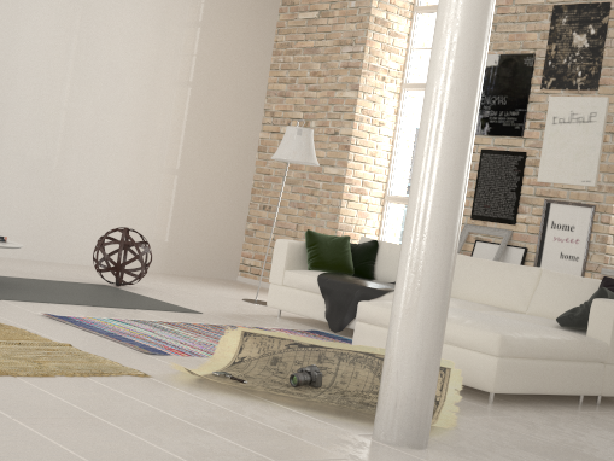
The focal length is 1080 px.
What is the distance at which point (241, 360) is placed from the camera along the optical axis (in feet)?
20.2

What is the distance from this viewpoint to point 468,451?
15.9ft

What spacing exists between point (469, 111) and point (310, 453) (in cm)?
159

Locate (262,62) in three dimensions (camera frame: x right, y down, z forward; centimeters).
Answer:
(-54, -202, 1286)

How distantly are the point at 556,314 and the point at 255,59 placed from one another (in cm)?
588

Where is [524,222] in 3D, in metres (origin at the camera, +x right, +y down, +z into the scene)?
(1.96, -0.08, 10.12)

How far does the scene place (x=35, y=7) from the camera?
35.3 feet

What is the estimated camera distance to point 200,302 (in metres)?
9.56

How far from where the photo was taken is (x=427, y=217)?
15.3 feet

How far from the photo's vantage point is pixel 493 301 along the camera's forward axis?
28.0 ft

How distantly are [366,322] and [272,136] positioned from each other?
6042 mm

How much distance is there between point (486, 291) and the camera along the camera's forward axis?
28.3 feet

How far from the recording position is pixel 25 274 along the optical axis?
9452 millimetres

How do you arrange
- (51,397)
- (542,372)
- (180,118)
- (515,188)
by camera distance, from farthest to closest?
(180,118) → (515,188) → (542,372) → (51,397)

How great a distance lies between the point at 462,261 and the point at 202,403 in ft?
14.6

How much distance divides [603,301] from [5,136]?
6289 millimetres

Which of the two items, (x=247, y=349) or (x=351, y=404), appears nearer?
(x=351, y=404)

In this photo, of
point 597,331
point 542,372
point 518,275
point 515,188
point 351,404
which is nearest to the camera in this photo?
point 351,404

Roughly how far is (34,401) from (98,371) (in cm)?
91

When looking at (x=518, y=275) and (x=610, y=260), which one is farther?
(x=610, y=260)

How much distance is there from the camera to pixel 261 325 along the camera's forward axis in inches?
335

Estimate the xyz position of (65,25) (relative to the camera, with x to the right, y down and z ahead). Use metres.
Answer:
(-2.53, -2.14, 11.02)
